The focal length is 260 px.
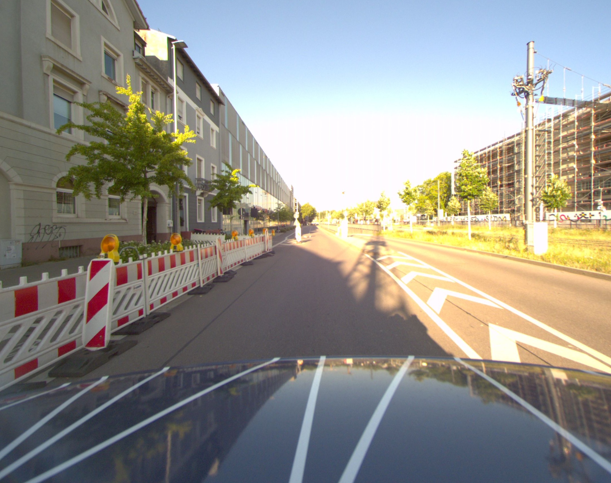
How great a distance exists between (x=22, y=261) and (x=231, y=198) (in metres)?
11.5

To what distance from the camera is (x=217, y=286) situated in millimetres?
7353

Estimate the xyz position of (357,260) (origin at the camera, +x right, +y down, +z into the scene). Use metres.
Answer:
(2.29, 0.83, 11.29)

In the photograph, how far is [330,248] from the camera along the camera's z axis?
17408 mm

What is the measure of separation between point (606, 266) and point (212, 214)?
27.4 metres

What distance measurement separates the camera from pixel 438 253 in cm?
1267

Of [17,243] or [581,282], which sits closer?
[581,282]

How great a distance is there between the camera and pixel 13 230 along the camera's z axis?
9784 mm

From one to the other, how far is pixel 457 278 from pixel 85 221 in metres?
15.3

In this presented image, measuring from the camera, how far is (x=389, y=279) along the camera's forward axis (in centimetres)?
741

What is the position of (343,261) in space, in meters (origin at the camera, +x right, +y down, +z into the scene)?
(1.65, 0.86, 11.13)

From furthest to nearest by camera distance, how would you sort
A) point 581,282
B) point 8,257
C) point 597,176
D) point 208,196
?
point 597,176 > point 208,196 > point 8,257 > point 581,282

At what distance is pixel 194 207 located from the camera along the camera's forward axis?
23207mm

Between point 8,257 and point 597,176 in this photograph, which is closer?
point 8,257

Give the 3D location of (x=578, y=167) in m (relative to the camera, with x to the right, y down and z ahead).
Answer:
(45.34, -12.23, 39.37)

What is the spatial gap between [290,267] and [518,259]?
27.7 feet

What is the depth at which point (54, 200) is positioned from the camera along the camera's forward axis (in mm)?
11068

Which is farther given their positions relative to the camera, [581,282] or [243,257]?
[243,257]

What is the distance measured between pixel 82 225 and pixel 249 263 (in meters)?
7.87

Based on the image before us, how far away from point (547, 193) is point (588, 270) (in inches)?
1033

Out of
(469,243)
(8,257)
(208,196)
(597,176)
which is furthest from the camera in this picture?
(597,176)

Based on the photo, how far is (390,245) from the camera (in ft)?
59.3

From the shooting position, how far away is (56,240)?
11.2 meters
